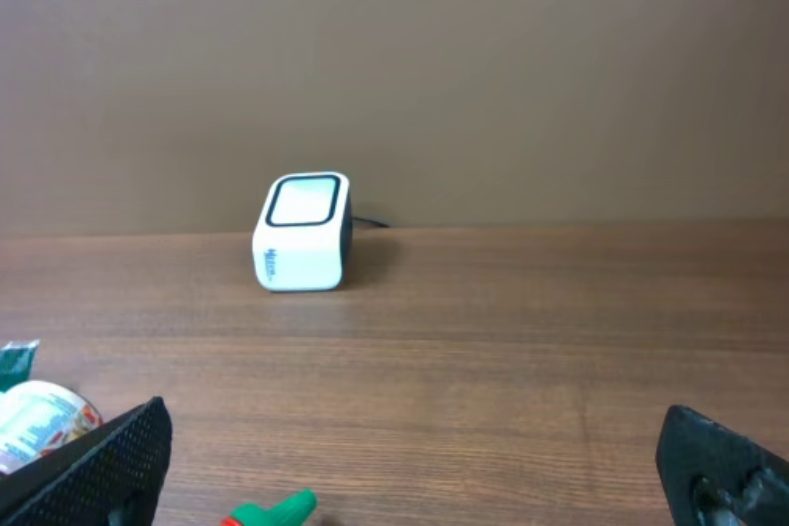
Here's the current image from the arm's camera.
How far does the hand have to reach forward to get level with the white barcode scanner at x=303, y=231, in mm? Approximately 386 mm
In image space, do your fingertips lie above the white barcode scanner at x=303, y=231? No
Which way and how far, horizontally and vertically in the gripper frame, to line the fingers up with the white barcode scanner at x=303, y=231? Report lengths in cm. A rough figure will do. 11 cm to the left and 13 cm down
